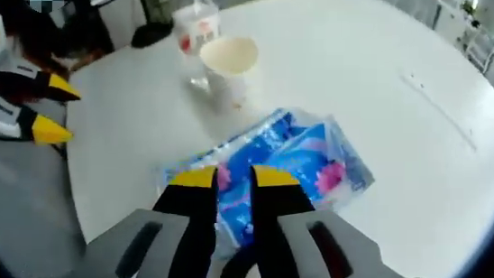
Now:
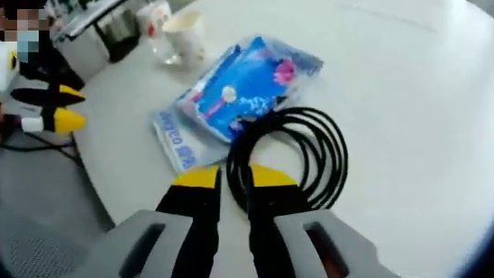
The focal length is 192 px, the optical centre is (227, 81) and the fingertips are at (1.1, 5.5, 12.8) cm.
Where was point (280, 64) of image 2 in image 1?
[330, 164]
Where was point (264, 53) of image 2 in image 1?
[318, 145]
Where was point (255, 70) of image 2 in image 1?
[300, 164]
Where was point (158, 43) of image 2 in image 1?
[190, 60]
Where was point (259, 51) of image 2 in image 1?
[314, 140]
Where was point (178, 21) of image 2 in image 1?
[224, 49]
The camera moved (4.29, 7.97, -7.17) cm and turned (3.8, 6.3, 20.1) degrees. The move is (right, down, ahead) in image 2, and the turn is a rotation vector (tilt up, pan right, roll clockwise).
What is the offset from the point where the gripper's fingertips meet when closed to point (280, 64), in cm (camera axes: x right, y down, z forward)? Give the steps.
Match in image 1: (330, 164)
Lens distortion: too large to triangulate
Depth by eye ≈ 24.0 cm
Right of the camera ≈ 6.9 cm
Down from the camera ≈ -2.2 cm
From the fingertips = (right, down, depth) - fingertips = (6.9, -2.2, 24.0) - (1.1, 5.5, 12.8) = (5.8, -7.7, 11.2) cm
Between the fingers? no
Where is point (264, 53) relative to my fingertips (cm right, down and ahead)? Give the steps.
Match in image 1: (318, 145)
Lens distortion: significant, but it mostly cancels in the depth
With the camera's turn undone = (318, 145) rotated by (-3.8, -6.3, -20.1) degrees = (313, 125)
Disparity in y = 125 - 53 = 72 px
Pixels from centre = 125 - 81 = 44 px
Depth = (focal length × move down - pixels from centre × move ahead) / disparity = (192 × 7.97 - 44 × (-7.17)) / 72 = (1530.24 - (-315.48)) / 72 = 1845.72 / 72 = 25.6 cm
Right of the camera = (x - centre x) × depth / focal length = (264 - 227) × 25.6 / 192 = 4.9 cm
Down from the camera = (y - centre y) × depth / focal length = (53 - 81) × 25.6 / 192 = -3.7 cm
From the fingertips = (right, down, depth) - fingertips = (4.9, -3.7, 25.6) - (1.1, 5.5, 12.8) = (3.8, -9.2, 12.8) cm
Between the fingers? no
